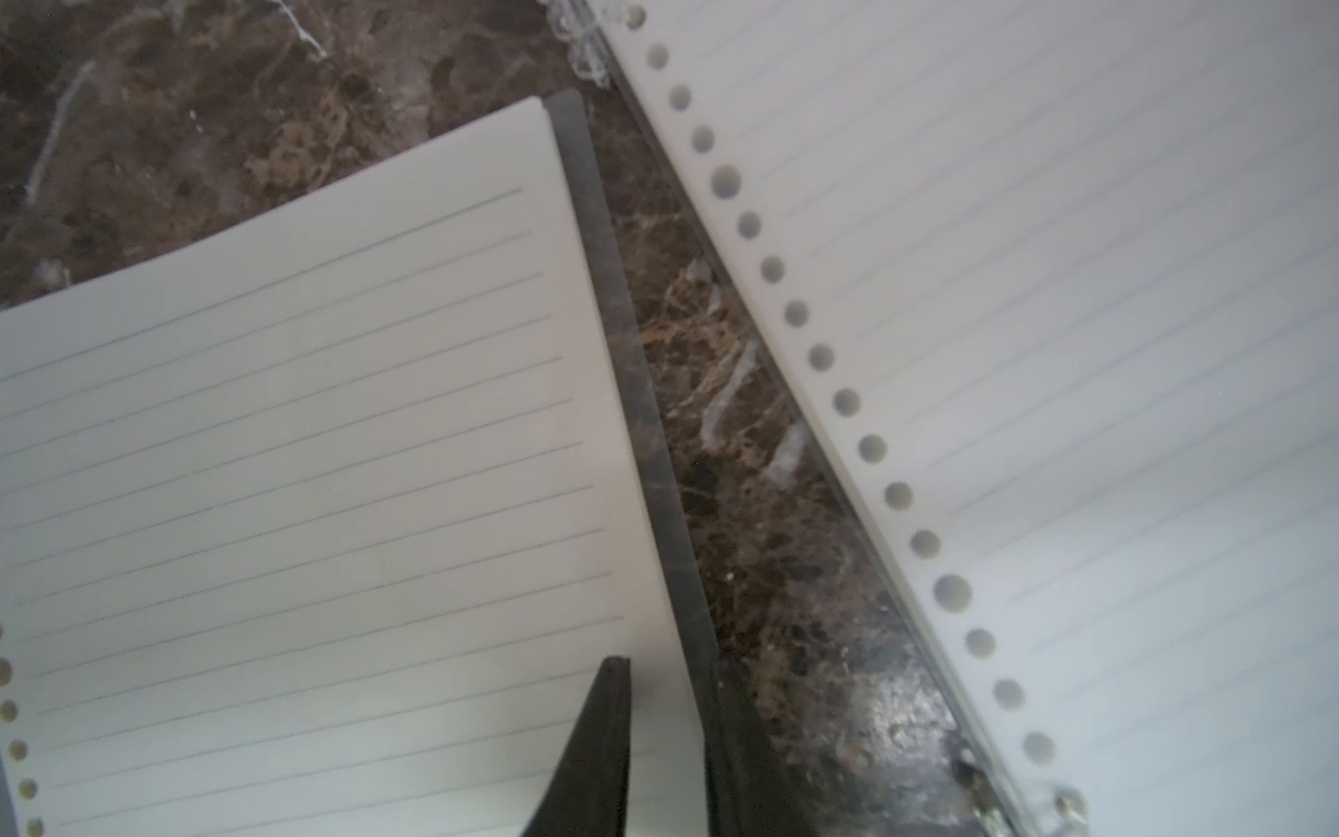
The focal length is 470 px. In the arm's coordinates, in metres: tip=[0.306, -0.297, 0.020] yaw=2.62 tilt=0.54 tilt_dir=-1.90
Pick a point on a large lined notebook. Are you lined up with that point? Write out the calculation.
Large lined notebook: pixel (1015, 201)
Spot straight below the gripper: (667, 671)
Gap right in the picture ≈ 0.066 m
Gap up in the picture ≈ 0.088 m
Picture right, in the arm's axes = (cos(yaw), sin(yaw)) = (cos(2.62), sin(2.62)) = (-0.867, 0.498)
Picture up, in the arm's axes = (-sin(yaw), cos(yaw)) = (-0.498, -0.867)
Move = gap right × picture right + gap up × picture up = 0.066 × (-0.867, 0.498) + 0.088 × (-0.498, -0.867) = (-0.101, -0.043) m
New position = tip + move = (0.306, -0.297) + (-0.101, -0.043) = (0.205, -0.340) m
Distance to move = √((-0.101)² + (-0.043)²) = 0.110 m
Lined up (within 0.02 m)? 0.110 ≥ 0.02, so no
